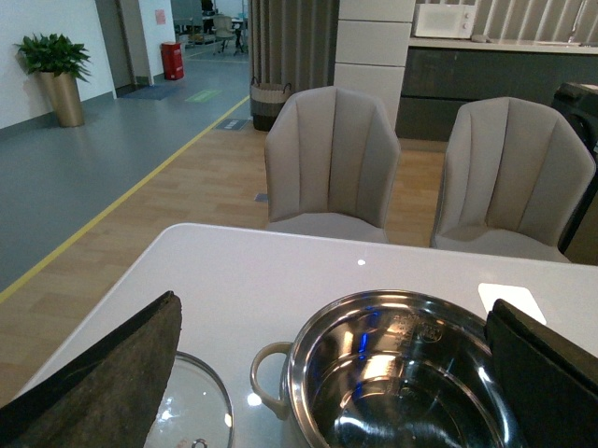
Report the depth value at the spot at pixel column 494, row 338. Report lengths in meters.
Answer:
0.096
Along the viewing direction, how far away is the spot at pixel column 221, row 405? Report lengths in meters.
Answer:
0.464
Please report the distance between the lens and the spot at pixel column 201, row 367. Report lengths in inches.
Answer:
19.6
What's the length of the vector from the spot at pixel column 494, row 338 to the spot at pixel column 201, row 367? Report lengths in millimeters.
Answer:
468
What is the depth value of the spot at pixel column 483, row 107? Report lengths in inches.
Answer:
49.8
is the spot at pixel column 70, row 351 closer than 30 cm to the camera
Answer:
no
